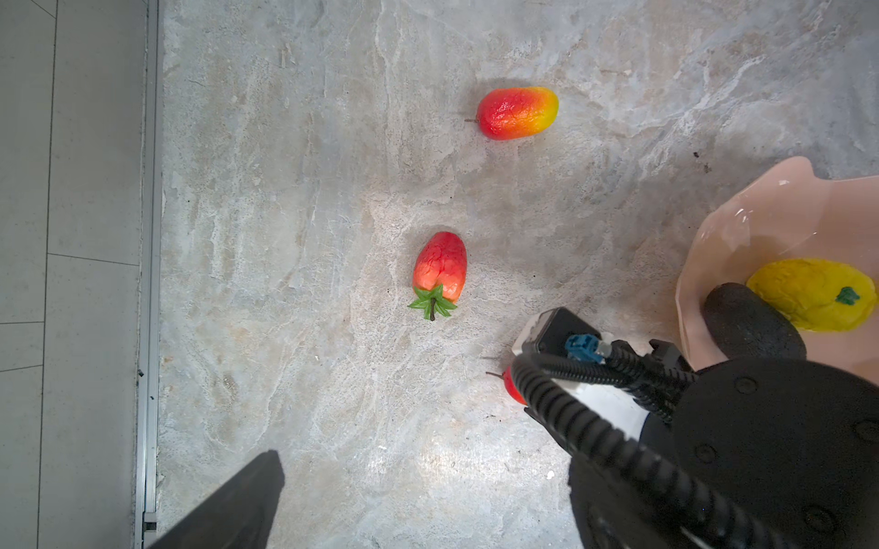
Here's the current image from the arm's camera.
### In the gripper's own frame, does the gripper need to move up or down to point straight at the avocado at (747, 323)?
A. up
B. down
B. down

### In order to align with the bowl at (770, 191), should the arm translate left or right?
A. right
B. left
A. right

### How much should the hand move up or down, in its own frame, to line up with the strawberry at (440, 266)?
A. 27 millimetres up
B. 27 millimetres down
B. 27 millimetres down

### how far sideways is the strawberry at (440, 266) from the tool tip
15 millimetres right

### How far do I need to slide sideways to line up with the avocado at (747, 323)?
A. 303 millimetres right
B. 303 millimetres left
A. 303 millimetres right

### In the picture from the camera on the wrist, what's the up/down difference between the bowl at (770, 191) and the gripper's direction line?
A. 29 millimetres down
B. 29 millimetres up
B. 29 millimetres up

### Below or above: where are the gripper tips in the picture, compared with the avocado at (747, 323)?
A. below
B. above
A. below

